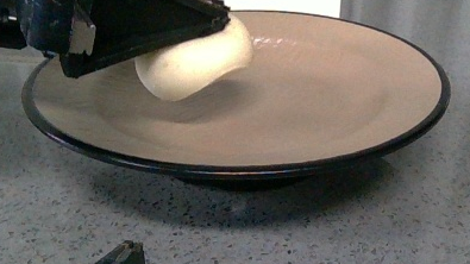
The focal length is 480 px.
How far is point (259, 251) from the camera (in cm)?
20.5
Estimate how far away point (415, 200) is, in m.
0.239
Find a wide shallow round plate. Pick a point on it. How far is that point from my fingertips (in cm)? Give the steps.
Where the fingertips would meet: at (325, 256), depth ≈ 10.0 cm
Wide shallow round plate: at (333, 93), depth ≈ 29.6 cm
Forward = object depth - fingertip depth = 29.6 - 10.0 = 19.6 cm
Right of the fingertips ≈ 2.0 cm
Down from the fingertips ≈ -5.8 cm
Straight-line distance = sqrt(forward^2 + right^2 + down^2) = sqrt(19.6^2 + 2.0^2 + (-5.8)^2) = 20.5 cm
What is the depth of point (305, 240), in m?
0.211
